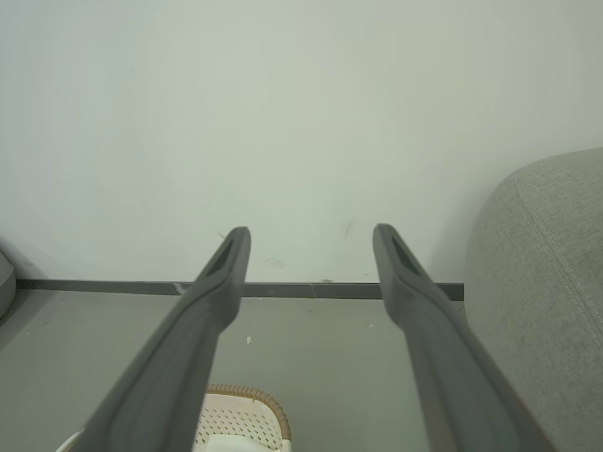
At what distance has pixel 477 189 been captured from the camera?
0.458 meters

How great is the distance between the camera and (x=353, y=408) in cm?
50.0

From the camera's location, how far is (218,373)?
0.605m

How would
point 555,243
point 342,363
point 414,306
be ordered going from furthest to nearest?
point 342,363 > point 555,243 > point 414,306

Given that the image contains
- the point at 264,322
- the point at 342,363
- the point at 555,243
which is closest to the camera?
the point at 555,243

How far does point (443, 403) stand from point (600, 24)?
0.447 metres

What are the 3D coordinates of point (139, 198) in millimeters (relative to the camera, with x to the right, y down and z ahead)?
(-331, -58, 631)

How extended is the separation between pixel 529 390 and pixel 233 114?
469mm

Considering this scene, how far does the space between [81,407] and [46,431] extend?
0.072m

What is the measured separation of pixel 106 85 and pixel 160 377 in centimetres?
57.5

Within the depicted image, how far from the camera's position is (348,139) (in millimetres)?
455

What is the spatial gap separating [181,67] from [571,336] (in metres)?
0.525

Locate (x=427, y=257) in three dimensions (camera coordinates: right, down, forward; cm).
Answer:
(22.6, 5.7, 56.2)

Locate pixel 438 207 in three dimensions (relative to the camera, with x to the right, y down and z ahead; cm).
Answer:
(21.5, -2.9, 49.2)

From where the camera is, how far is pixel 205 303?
79 millimetres

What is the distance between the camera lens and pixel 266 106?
1.483 ft

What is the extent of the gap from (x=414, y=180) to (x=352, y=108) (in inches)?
5.70

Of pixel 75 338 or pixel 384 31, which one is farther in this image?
pixel 75 338

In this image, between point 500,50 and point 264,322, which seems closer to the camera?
point 500,50

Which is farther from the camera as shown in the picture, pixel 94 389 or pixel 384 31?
pixel 94 389

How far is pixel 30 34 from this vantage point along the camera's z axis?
464 millimetres

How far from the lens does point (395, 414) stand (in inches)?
18.90

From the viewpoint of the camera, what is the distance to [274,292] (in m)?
0.718
